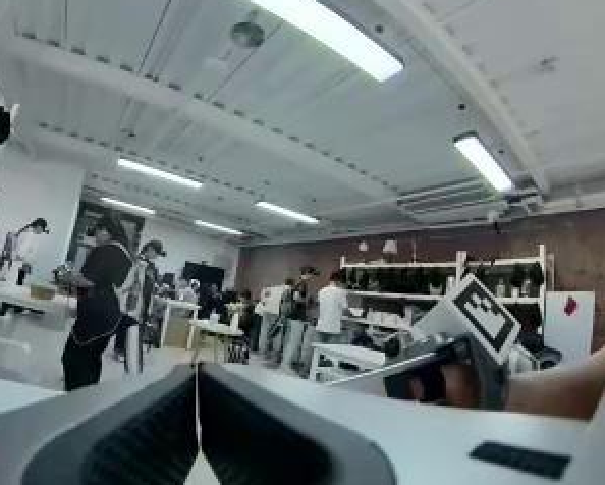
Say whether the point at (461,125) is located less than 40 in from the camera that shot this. No.
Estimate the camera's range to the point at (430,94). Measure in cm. Depth: 245.4 cm.
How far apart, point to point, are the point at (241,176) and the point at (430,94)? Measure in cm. roughly 290.7 cm
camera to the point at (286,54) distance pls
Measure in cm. Approximately 209.5 cm.
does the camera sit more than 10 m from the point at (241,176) No.
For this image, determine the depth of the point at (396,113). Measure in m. The depth is 2.763 m.
